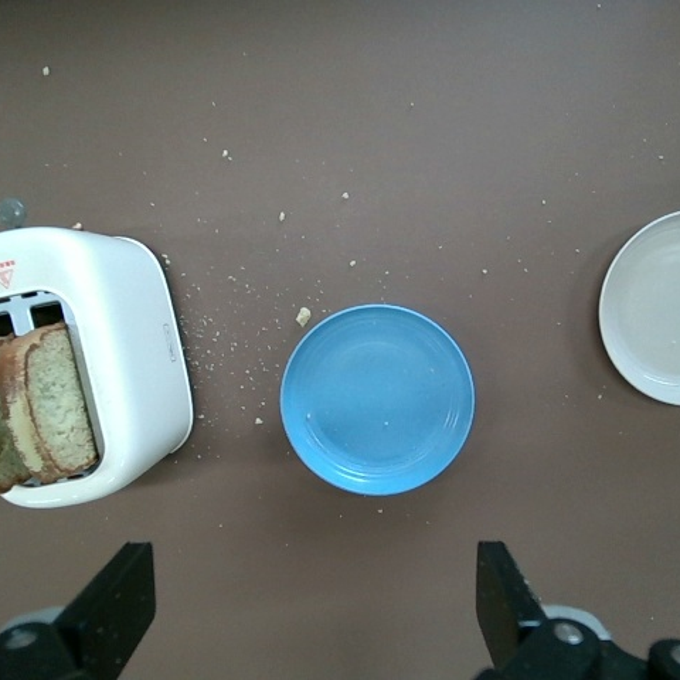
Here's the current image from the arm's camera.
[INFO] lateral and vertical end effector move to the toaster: Left: 24.0 cm and up: 9.0 cm.
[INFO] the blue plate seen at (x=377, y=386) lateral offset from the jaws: Right: 3.7 cm.
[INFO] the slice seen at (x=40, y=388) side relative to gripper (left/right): Left.
